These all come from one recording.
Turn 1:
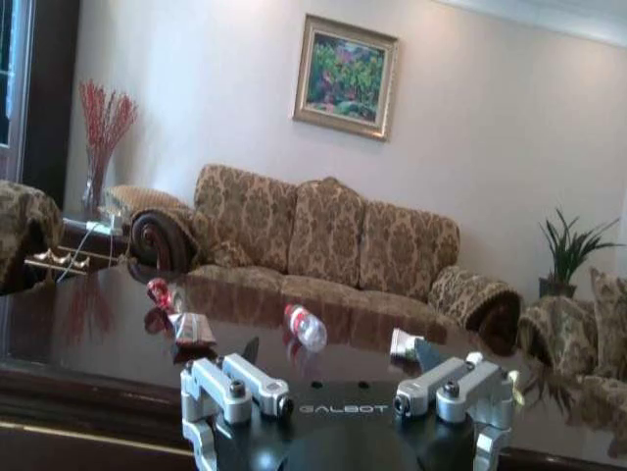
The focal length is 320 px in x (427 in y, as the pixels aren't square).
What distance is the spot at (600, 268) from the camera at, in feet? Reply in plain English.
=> The camera is 9.1 feet from the spot at (600, 268).
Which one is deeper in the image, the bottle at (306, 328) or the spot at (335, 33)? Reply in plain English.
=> That would be the spot at (335, 33).
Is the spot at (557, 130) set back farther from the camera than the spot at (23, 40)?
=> Yes
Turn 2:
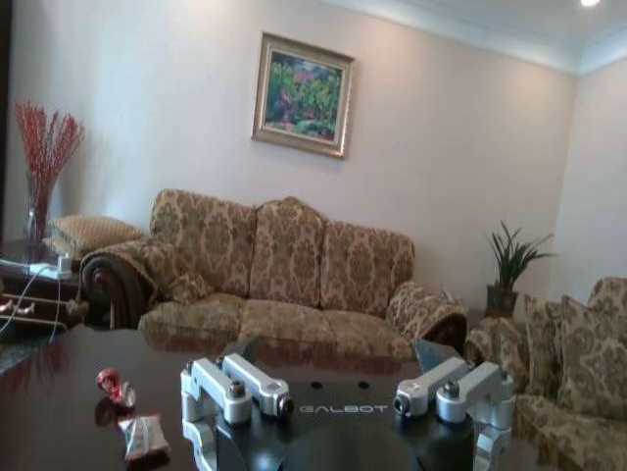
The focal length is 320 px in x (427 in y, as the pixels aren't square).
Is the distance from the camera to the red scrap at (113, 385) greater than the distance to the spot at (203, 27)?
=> No
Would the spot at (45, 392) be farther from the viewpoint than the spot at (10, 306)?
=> No
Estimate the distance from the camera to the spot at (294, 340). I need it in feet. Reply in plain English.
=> The spot at (294, 340) sits about 5.8 feet away.
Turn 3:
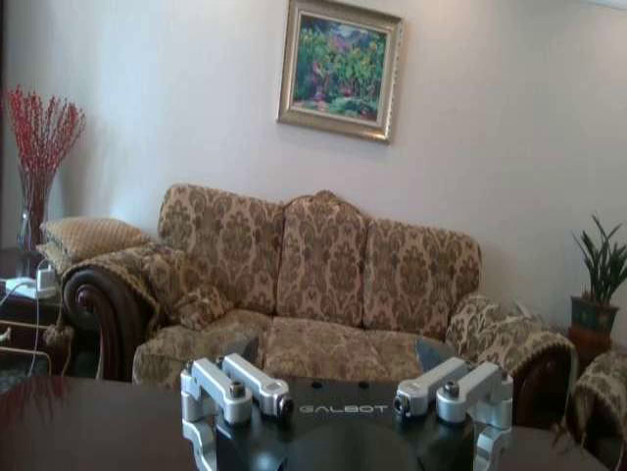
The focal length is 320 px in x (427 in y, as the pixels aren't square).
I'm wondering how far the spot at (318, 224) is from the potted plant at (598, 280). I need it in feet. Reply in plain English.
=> Best guess: 6.3 feet.
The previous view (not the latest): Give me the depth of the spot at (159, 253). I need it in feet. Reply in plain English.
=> About 6.3 feet.
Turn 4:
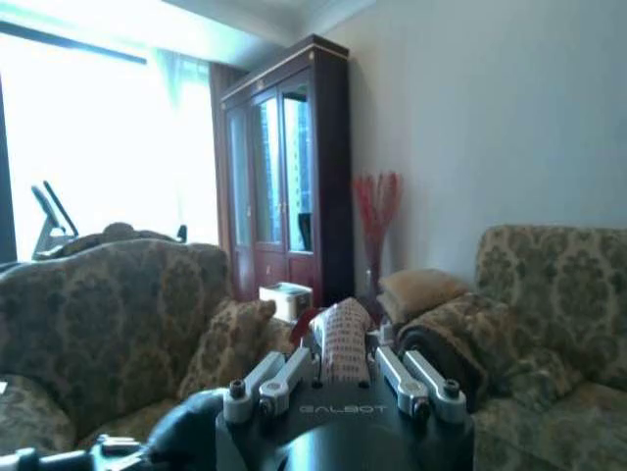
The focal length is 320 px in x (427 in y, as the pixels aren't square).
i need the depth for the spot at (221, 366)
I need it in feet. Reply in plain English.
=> Maybe 4.3 feet.
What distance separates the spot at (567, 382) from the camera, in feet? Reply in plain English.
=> Roughly 4.2 feet from the viewpoint.
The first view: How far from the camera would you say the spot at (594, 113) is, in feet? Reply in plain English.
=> Maybe 9.1 feet.
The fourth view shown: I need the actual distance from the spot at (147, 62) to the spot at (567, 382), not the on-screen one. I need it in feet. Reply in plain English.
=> Looks like 12.9 feet.
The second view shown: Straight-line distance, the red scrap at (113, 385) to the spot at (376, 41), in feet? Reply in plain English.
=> Just about 8.7 feet.
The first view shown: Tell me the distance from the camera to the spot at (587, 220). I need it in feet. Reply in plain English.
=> The camera is 9.2 feet from the spot at (587, 220).
